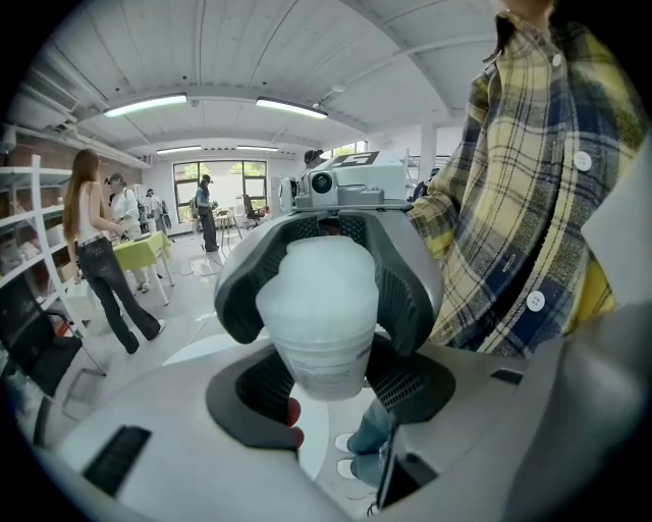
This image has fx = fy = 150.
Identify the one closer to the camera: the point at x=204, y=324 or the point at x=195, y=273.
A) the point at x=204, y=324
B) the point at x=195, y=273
A
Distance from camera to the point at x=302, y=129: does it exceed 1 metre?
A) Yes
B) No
A
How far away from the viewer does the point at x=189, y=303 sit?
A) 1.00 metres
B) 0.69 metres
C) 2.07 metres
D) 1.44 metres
D
